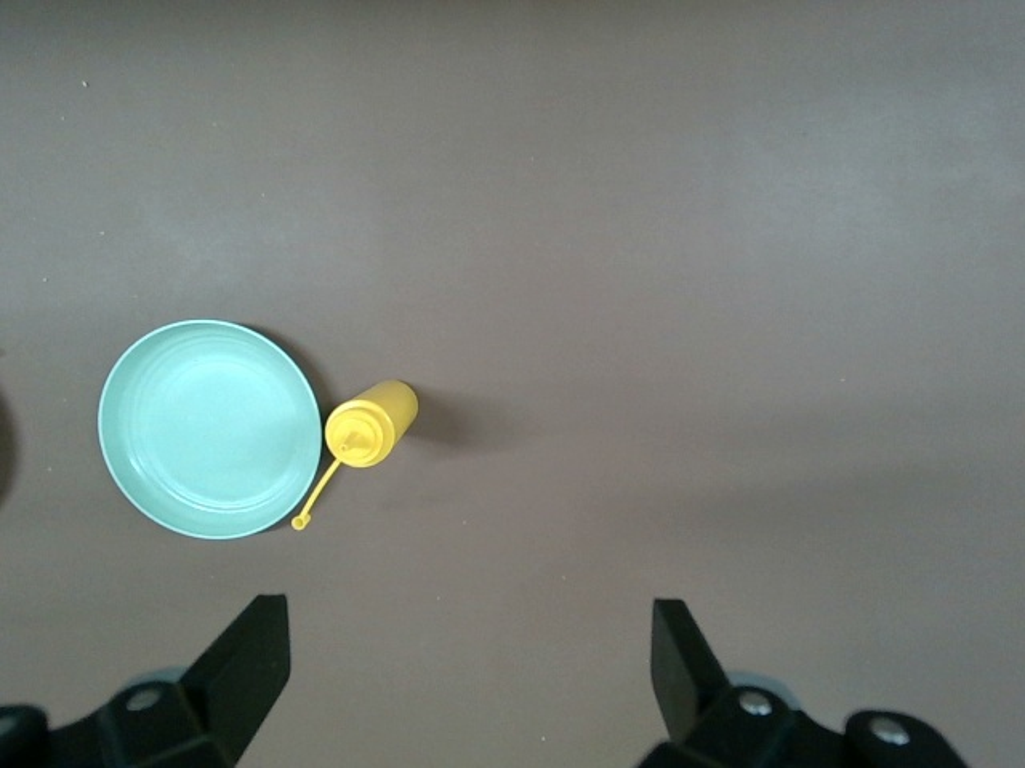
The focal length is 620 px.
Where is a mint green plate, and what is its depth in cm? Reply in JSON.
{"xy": [209, 408], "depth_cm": 56.1}
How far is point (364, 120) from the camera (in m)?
0.529
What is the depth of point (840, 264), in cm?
54.4
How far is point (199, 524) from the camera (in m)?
0.561
